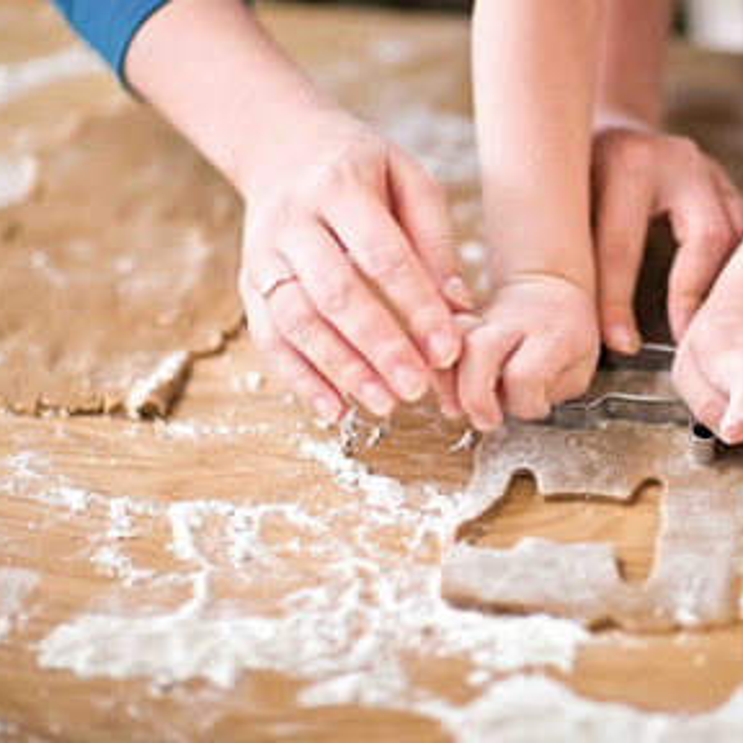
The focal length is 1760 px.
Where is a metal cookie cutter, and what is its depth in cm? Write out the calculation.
Pixel: (638, 403)
Endpoints: (550, 406), (721, 442)
Size in the image = √((721 - 550)² + (442 - 406)²) = 175 px
Real size ≈ 7.2 cm
Depth = focal length · real size / size in the image = 1760 · 7.2 / 175 = 72.4 cm
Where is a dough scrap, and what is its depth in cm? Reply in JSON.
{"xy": [592, 566], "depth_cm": 66.0}
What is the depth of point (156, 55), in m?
0.845
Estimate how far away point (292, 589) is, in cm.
66.1
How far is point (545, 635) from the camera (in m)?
0.637
